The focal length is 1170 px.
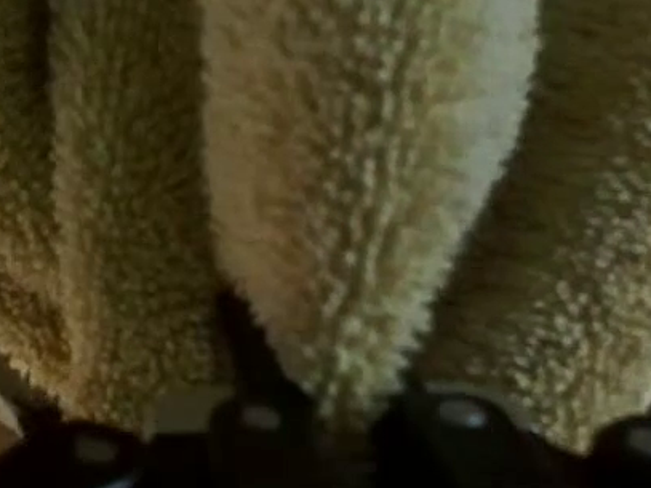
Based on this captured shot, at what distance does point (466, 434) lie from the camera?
0.13 m

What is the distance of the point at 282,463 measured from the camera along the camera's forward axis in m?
0.12

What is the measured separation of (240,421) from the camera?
129 millimetres

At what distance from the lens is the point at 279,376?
14.3cm

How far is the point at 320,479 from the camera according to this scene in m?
0.11

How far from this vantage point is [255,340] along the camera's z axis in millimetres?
152

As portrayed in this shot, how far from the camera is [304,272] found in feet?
0.46
